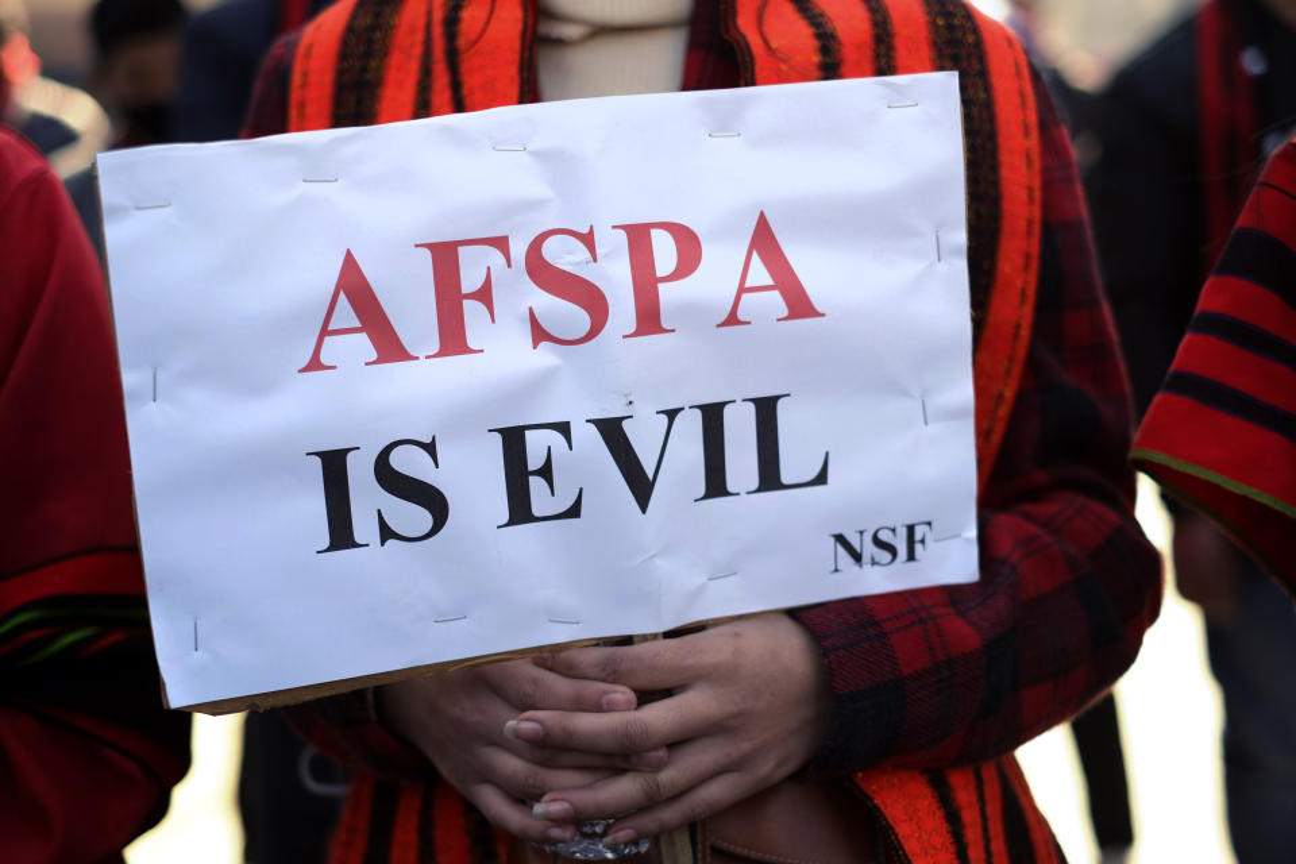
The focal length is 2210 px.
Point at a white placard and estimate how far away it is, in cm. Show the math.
Position in the image: (544, 377)
Edge pixels: (132, 438), (963, 309)
Apparent span = sqrt((963 - 132)**2 + (438 - 309)**2) = 841 px
Physical span ~ 41.0 cm
Distance from the camera = focal length * physical span / apparent span = 2210 * 41.0 / 841 = 107.7 cm
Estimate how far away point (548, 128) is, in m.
1.069
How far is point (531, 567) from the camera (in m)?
1.080
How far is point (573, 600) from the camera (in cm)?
108.6
